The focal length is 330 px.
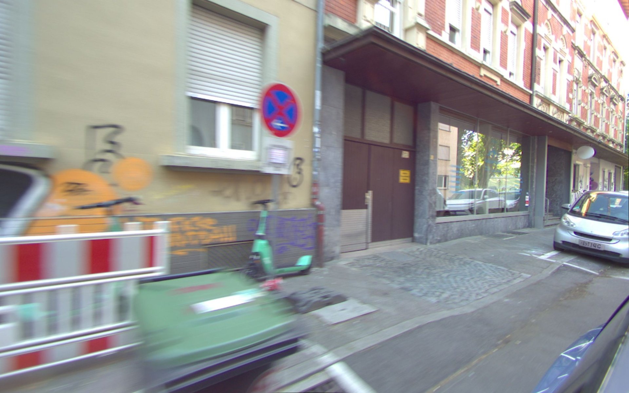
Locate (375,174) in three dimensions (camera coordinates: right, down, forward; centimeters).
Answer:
(144, -38, 716)

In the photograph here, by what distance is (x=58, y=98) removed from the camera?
3458mm

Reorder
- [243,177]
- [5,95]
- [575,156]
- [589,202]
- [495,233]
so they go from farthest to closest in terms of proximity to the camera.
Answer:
1. [575,156]
2. [495,233]
3. [589,202]
4. [243,177]
5. [5,95]

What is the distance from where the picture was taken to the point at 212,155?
476cm

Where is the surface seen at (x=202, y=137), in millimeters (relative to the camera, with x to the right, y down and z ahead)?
(-1654, -822, 4988)

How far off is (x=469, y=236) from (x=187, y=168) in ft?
25.4

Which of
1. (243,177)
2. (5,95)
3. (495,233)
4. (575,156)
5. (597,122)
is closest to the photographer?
(5,95)

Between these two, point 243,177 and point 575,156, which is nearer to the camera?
point 243,177

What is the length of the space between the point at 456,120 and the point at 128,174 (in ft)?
29.1

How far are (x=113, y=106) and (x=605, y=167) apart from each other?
1022 inches

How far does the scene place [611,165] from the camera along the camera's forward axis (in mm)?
20752

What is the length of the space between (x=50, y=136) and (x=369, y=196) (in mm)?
5418

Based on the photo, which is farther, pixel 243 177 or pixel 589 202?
pixel 589 202

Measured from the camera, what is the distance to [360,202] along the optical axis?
687cm

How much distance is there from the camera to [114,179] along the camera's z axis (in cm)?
382

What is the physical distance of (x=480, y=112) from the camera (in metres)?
9.10

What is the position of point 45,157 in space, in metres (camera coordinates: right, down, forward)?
(-2.72, -0.35, 3.35)

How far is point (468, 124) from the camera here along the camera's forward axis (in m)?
10.2

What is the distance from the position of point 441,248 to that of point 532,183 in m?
7.18

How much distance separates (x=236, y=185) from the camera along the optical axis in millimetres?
4756

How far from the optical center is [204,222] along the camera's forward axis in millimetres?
4352

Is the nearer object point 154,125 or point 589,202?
point 154,125

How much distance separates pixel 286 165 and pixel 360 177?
2294mm
